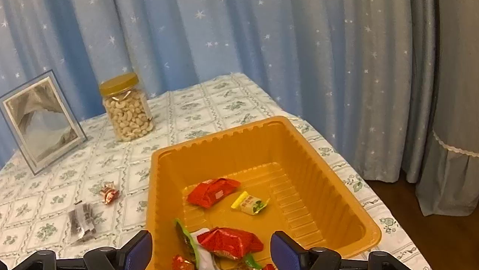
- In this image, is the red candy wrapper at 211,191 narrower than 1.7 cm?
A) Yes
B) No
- B
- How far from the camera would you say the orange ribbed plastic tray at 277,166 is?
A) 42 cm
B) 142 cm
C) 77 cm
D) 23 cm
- A
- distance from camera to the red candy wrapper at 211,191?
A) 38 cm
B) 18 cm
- A
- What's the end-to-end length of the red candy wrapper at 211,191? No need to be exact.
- 6 cm.
